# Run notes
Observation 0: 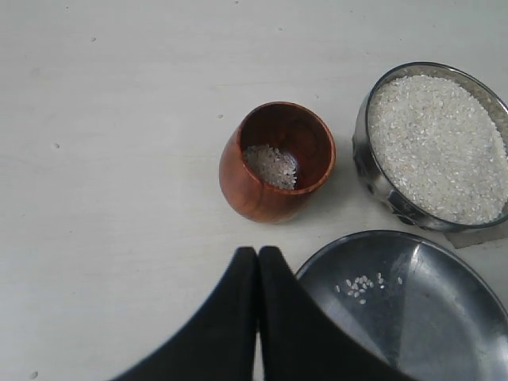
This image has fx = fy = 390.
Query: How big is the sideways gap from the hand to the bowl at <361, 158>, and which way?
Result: right 7.9 cm
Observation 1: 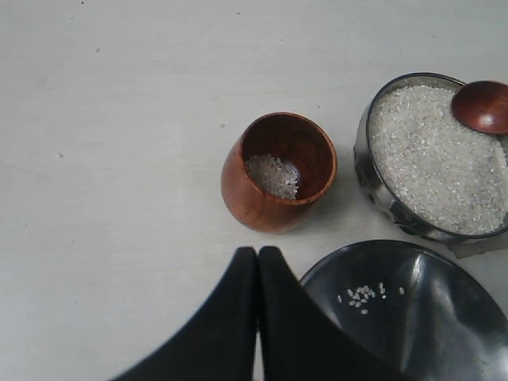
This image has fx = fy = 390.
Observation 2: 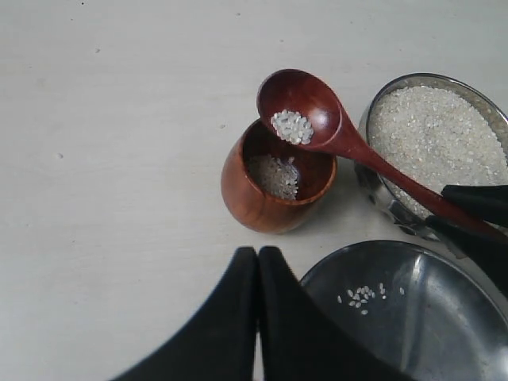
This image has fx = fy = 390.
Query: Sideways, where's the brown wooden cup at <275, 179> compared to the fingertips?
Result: right 1.5 cm
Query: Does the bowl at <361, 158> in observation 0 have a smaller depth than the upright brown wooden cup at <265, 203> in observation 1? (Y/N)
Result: N
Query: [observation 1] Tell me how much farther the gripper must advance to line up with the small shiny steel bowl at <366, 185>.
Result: 17.2 cm
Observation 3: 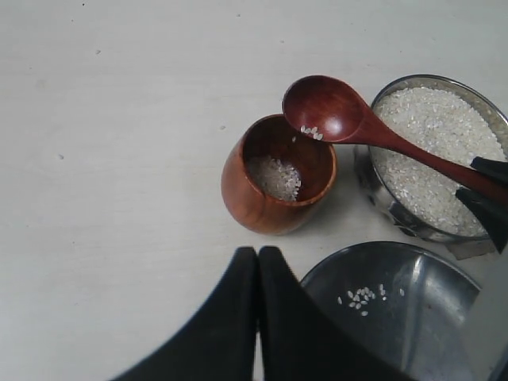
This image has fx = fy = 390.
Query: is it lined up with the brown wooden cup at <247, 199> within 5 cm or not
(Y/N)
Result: Y
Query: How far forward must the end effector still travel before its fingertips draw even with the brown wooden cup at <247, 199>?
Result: 12.4 cm
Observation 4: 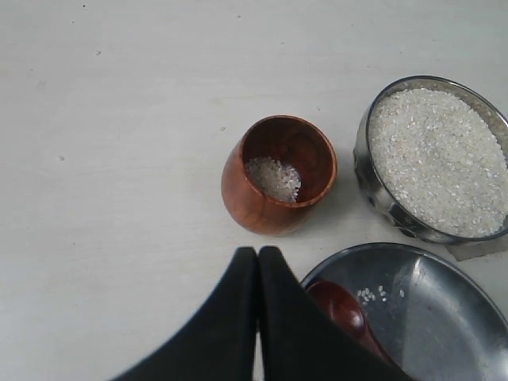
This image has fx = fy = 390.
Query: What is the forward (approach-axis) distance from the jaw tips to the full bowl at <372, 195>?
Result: 16.6 cm
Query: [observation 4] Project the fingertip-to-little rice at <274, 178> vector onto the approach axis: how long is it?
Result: 18.1 cm
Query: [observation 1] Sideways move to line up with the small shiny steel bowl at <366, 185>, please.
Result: right 8.4 cm
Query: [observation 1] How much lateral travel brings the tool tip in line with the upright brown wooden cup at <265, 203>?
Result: right 0.6 cm
